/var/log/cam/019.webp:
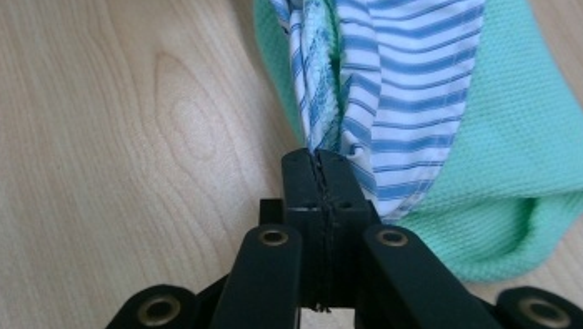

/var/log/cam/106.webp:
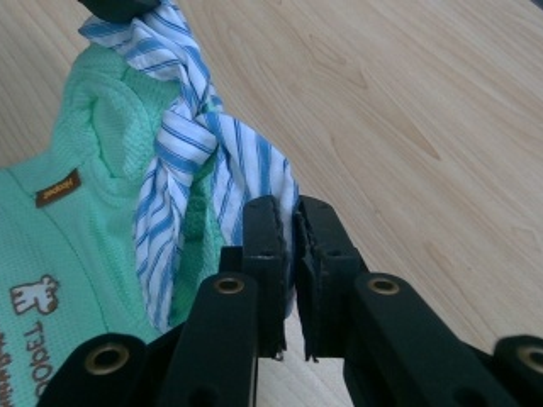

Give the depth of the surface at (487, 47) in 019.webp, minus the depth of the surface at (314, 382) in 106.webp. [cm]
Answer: -3.9 centimeters
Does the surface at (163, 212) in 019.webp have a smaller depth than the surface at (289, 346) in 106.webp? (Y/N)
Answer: Y
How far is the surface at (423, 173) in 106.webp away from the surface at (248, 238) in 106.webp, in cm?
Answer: 20.3 centimeters
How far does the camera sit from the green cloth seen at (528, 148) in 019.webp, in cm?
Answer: 14.8 centimeters
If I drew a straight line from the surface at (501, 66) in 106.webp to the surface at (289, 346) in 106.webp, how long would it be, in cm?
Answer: 26.7 centimeters
